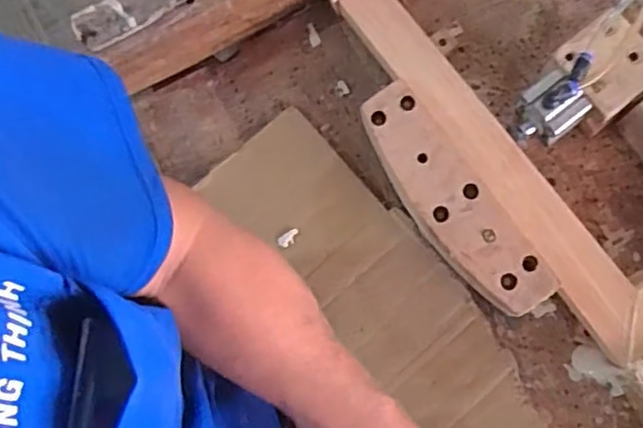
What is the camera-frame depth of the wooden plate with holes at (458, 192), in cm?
60.5
